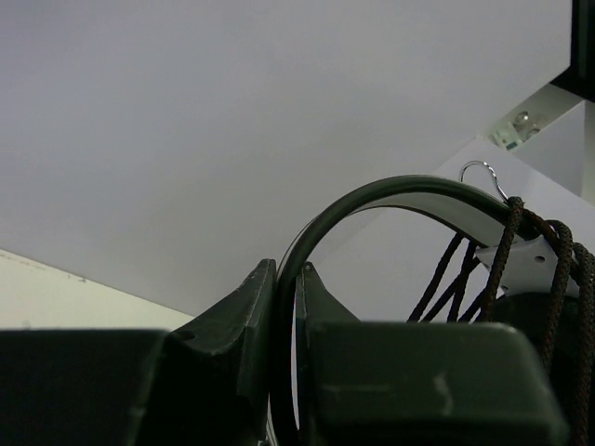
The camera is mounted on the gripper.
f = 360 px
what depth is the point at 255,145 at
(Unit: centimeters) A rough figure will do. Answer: approximately 70 cm
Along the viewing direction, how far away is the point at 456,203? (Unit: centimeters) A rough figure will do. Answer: approximately 17 cm
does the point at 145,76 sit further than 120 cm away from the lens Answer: no
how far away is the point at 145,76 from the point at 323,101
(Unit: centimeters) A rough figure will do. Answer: approximately 32 cm
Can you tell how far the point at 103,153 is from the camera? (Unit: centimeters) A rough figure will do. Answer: approximately 61 cm
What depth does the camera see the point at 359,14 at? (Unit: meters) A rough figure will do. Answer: approximately 0.61 m
